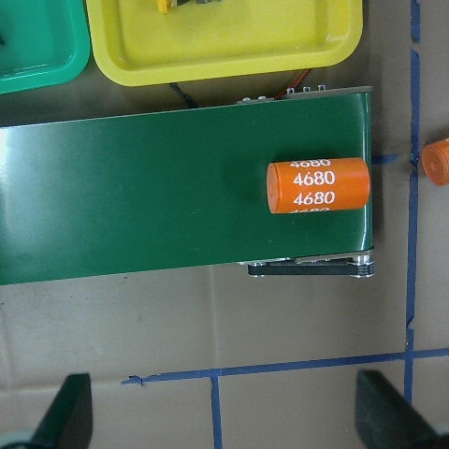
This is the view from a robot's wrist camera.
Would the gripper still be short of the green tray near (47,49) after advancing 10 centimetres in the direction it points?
Yes
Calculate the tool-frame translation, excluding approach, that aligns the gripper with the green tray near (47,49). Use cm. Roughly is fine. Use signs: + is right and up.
[-16, 21]
